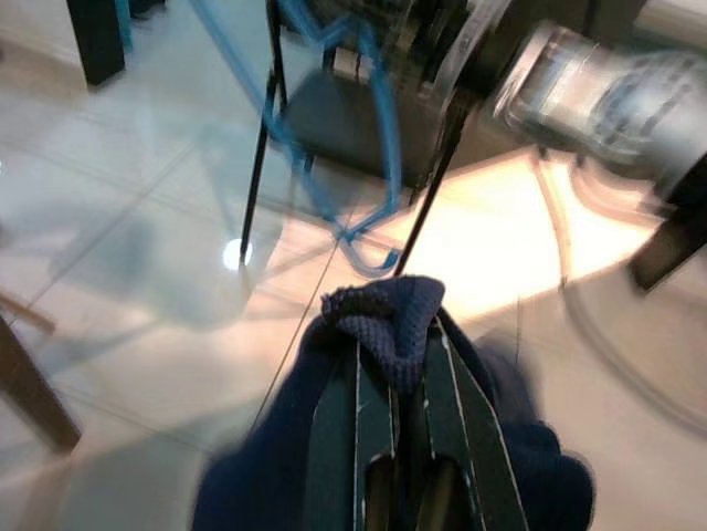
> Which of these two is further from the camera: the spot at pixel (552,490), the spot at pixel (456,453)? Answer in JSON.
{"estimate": "spot at pixel (552,490)"}
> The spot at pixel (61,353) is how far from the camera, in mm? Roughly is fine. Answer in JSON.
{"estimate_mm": 918}
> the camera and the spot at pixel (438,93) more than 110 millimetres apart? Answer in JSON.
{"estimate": true}
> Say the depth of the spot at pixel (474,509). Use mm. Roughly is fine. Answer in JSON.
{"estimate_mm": 63}
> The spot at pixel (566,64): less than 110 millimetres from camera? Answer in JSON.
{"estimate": false}
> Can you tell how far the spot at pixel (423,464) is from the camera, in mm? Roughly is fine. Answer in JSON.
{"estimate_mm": 68}
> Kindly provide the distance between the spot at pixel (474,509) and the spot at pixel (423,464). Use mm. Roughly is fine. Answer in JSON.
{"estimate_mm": 9}
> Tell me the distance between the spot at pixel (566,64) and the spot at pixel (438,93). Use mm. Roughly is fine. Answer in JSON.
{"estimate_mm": 63}
